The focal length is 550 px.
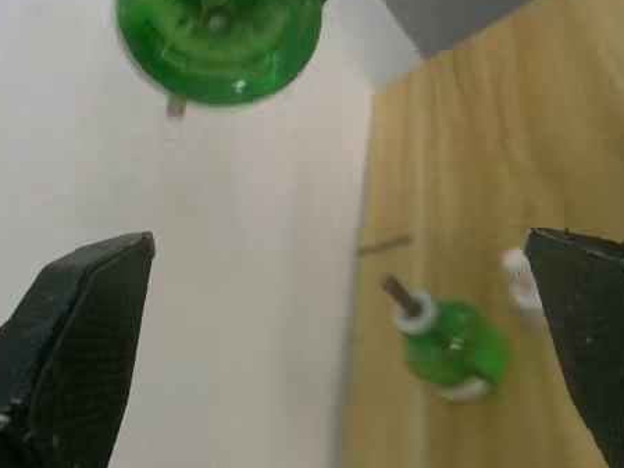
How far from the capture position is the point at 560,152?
32.7 cm

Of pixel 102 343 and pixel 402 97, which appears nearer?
pixel 102 343

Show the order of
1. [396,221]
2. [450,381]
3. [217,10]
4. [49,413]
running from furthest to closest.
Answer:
[396,221]
[450,381]
[217,10]
[49,413]

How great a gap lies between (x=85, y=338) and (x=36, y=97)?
18.7 cm

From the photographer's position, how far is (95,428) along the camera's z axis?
72 millimetres

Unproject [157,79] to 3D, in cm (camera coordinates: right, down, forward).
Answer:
(-3.3, -3.4, 11.7)

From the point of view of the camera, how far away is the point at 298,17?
11.7cm

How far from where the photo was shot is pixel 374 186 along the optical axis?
433 mm

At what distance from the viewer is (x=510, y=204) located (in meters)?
0.327

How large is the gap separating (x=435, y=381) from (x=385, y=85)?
381 millimetres

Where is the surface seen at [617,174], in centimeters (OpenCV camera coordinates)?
(15.9, -3.1, 28.8)

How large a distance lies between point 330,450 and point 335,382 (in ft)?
0.125

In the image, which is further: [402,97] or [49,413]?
[402,97]

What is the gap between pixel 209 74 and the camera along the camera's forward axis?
12.0 centimetres

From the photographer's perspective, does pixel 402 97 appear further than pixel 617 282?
Yes

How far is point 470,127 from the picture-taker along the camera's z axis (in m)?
0.403

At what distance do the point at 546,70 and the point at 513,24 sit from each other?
88 millimetres

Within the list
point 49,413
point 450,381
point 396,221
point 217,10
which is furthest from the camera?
point 396,221

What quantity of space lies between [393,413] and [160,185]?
163 mm

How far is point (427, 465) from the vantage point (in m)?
0.256

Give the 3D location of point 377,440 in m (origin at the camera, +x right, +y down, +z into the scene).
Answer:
(0.033, 0.103, 0.284)

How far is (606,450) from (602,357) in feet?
0.043

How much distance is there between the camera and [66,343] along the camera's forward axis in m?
0.066
